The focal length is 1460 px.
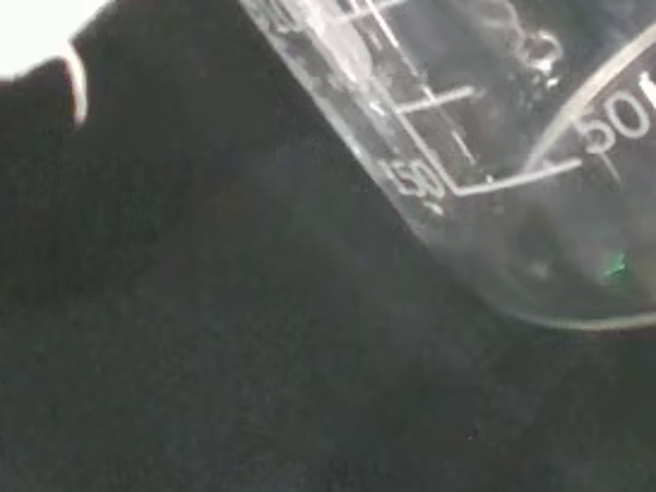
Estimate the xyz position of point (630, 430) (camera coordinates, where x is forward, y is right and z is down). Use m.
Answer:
(0.307, 0.063, 0.039)

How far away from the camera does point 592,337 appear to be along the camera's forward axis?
301 mm

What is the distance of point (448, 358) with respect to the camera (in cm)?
28.8

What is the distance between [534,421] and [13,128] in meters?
0.121

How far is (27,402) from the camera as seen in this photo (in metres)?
0.253

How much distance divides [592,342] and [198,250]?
0.088m

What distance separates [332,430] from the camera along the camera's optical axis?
10.96 inches

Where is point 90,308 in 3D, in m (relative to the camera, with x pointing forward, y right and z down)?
(0.257, -0.042, 0.011)

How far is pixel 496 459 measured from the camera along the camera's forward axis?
29.4 centimetres

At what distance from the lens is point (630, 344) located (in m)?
0.305

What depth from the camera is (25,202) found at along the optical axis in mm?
250

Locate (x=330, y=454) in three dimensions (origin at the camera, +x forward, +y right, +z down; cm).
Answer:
(27.9, 0.0, 4.0)

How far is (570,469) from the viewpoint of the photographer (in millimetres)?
302

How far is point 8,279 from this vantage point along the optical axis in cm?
25.0
